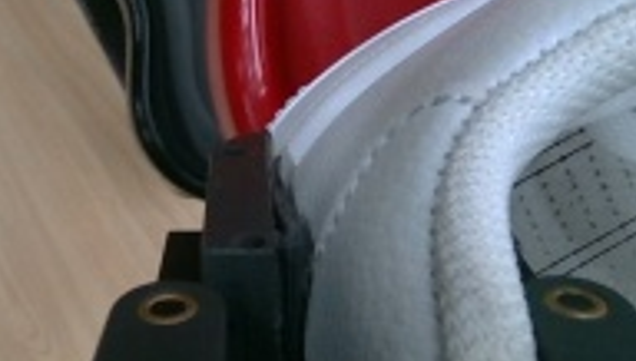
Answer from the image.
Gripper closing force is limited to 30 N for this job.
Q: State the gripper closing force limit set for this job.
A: 30 N
Q: distance camera the spot at pixel column 200, row 14
A: 39.4 cm from the camera.
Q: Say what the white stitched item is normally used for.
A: Wearing on a foot
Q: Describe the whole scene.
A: A white shoe with visible stitching is seen close up beside dark gripper parts with brass-coloured rings. Behind it are a glossy red object and a black curved-edged object. A light wood-grain surface shows on the left.
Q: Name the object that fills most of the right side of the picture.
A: A white shoe
Q: Do you think the spot at pixel column 356, row 1 or the padded collar at column 409, row 289 is closer to the camera?
A: Should be the padded collar at column 409, row 289.
